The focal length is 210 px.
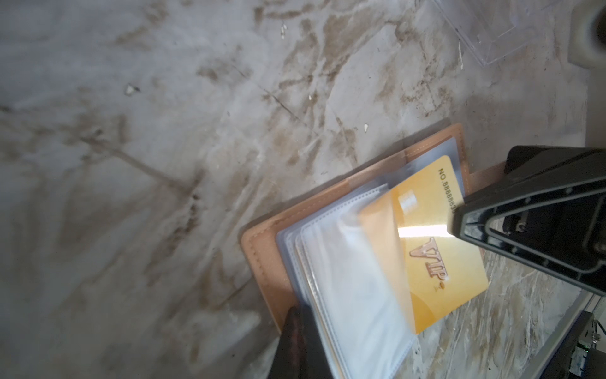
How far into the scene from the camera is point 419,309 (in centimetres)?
12.1

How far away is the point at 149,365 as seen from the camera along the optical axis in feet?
0.243

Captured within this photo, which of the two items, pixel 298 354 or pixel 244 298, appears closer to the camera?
pixel 298 354

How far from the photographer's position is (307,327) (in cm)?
8.0

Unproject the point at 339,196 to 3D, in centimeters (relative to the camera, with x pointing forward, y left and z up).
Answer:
(10.6, -2.0, 0.0)

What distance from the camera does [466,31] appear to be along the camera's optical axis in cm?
15.7

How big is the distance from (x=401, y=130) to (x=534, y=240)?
9.2cm

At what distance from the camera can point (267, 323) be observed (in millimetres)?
94

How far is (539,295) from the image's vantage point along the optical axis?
0.249 m

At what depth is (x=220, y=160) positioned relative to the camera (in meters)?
0.083

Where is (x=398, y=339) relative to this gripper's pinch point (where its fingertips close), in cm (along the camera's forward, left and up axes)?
(2.2, -5.5, -2.3)

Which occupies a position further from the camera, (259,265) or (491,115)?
(491,115)

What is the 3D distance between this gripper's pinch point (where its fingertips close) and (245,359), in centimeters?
2.7

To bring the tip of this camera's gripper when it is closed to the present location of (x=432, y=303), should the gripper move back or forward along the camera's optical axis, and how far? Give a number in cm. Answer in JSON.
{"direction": "forward", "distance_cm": 2.6}

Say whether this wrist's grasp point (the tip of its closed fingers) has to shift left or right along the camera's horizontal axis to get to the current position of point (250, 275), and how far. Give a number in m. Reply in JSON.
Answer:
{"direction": "left", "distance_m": 0.021}

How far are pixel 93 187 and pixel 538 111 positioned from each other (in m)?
0.367

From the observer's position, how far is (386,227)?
0.109m

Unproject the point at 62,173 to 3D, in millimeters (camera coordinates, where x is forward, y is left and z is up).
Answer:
(63, 70, 7)

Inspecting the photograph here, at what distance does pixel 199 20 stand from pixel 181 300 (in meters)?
0.096

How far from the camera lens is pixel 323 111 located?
4.07 inches

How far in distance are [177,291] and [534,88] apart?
0.348 meters

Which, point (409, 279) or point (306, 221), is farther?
point (409, 279)

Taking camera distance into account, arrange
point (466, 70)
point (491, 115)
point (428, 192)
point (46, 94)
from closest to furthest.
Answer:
point (46, 94)
point (428, 192)
point (466, 70)
point (491, 115)

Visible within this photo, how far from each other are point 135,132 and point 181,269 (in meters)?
0.047

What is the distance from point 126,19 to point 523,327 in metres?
0.387

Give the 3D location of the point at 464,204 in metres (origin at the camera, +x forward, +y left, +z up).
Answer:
(0.116, -0.090, -0.004)

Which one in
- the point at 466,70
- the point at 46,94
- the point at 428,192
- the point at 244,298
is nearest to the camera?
the point at 46,94
